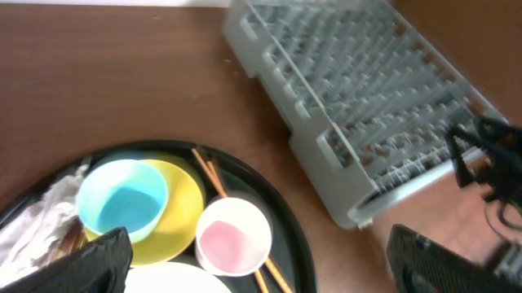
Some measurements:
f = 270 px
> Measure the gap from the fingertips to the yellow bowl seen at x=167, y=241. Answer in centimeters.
22.3 cm
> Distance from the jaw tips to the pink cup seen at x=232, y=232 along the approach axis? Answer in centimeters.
15.0 cm
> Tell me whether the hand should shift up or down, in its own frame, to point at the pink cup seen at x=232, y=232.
down
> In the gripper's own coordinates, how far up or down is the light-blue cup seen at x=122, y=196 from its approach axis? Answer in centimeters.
down by 10.7 cm
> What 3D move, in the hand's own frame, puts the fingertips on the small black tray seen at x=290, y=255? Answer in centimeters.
right by 3.8 cm / down by 21.8 cm / forward by 18.7 cm
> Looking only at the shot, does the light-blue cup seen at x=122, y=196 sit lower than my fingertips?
no
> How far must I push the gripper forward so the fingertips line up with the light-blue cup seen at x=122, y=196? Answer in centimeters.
17.0 cm
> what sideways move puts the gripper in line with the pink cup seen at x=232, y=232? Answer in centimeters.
left by 3.3 cm
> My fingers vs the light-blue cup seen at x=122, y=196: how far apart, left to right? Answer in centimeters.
left by 15.7 cm
